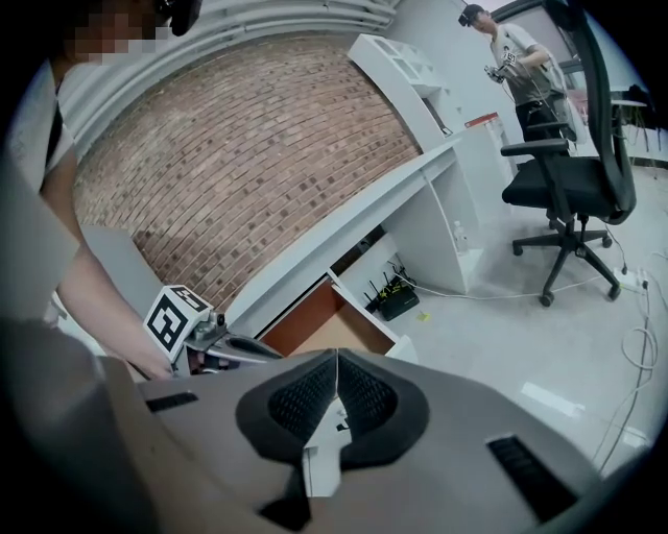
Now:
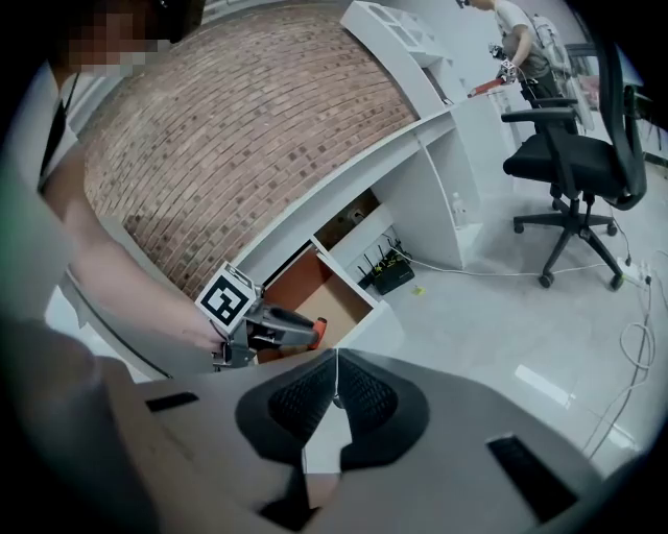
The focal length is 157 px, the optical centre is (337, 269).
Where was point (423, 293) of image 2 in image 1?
[428, 319]
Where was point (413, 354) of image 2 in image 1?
hidden
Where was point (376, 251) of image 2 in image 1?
[381, 278]
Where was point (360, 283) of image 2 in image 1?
[367, 309]
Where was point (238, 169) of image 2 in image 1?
[251, 196]
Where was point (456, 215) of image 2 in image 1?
[458, 242]
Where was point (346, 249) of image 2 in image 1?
[353, 277]
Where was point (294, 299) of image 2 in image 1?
[308, 327]
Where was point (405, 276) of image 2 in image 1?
[410, 302]
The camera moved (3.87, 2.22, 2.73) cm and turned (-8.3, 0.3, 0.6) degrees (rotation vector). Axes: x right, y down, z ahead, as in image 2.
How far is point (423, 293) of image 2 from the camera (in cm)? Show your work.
Same point in image 1: (428, 319)
Lens distortion: too large to triangulate
Estimated depth ~ 80.4 cm
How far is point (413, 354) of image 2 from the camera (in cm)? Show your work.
Same point in image 1: hidden, so can't triangulate
Estimated depth ~ 61.7 cm
